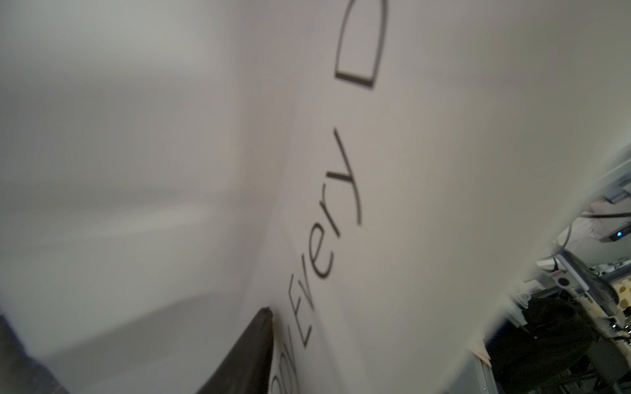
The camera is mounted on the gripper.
**In this picture, how far from the camera is the spot at (477, 376)?**
26.1 inches

**whats closer to the camera the spot at (231, 345) or the spot at (510, 361)**
the spot at (231, 345)

**How far off is the spot at (289, 361) from whoever took this picture?**
2.9 inches

**What's the depth to the spot at (568, 336)?**
51.6 inches

**Of the two, the spot at (261, 305) and the spot at (301, 338), which is closest to the camera?**
the spot at (301, 338)

